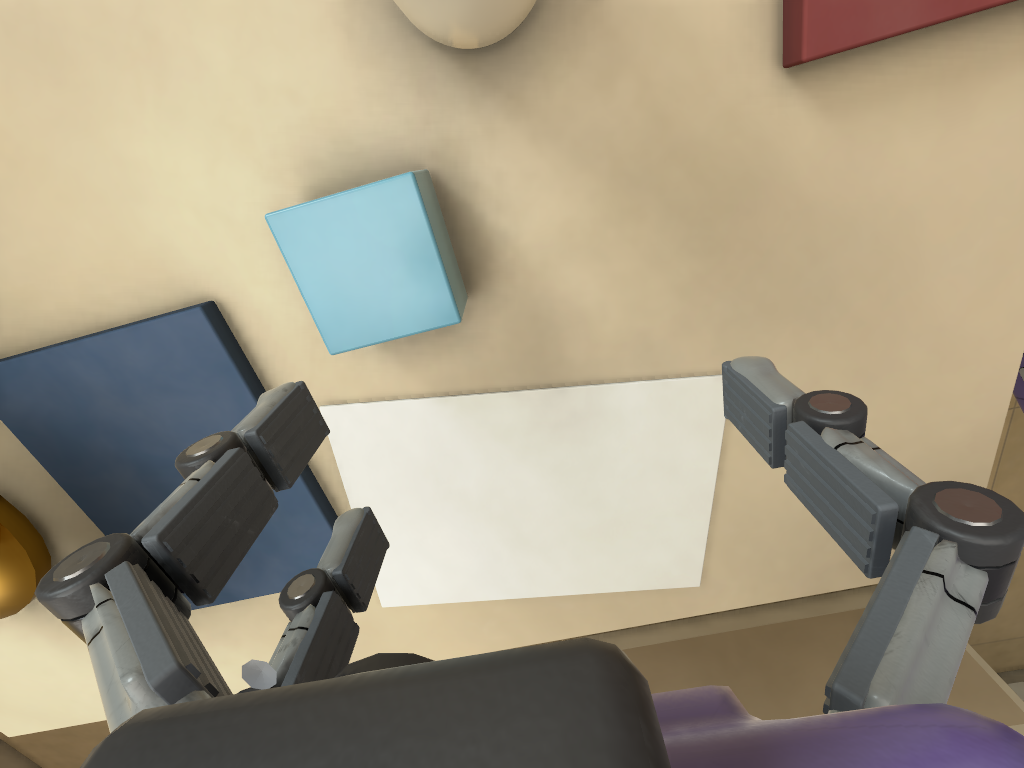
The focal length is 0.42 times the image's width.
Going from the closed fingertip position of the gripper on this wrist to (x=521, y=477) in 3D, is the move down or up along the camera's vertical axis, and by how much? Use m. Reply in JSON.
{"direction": "down", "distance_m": 0.059}

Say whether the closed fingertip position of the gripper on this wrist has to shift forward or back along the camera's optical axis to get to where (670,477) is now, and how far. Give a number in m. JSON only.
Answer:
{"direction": "forward", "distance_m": 0.209}

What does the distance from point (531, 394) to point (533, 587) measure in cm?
20.2

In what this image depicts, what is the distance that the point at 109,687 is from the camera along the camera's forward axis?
6.4 cm

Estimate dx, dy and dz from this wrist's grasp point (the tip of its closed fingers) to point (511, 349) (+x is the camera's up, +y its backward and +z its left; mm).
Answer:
(40, -161, 6)

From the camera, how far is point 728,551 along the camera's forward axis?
15.91 inches

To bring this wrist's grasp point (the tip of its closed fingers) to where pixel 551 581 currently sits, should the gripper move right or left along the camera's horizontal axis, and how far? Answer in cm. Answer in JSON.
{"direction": "right", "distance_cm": 3.1}

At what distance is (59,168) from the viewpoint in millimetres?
260

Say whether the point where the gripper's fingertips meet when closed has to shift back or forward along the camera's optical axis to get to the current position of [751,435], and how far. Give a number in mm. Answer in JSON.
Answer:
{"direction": "back", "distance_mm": 22}

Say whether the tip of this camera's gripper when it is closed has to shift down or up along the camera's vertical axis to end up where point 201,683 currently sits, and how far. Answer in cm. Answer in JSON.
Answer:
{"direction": "down", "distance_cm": 2.5}

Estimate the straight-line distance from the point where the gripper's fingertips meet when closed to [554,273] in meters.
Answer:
0.16

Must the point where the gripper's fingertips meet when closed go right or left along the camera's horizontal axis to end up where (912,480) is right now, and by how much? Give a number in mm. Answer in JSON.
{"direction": "right", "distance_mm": 73}

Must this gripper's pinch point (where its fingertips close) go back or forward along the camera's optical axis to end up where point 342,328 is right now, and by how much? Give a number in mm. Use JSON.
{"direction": "forward", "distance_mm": 100}

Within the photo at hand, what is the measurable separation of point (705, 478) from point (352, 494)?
285 mm

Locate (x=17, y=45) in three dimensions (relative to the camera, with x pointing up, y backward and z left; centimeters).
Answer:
(17.6, -23.4, 25.7)

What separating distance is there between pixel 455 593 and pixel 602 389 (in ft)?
0.80

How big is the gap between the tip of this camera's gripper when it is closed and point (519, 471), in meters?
0.21

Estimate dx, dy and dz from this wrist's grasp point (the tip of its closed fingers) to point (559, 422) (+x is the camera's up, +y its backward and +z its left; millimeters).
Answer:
(-13, -184, -30)

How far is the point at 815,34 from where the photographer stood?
22.0 cm

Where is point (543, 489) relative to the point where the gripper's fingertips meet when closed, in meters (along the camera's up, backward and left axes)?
(-0.070, -0.213, -0.020)
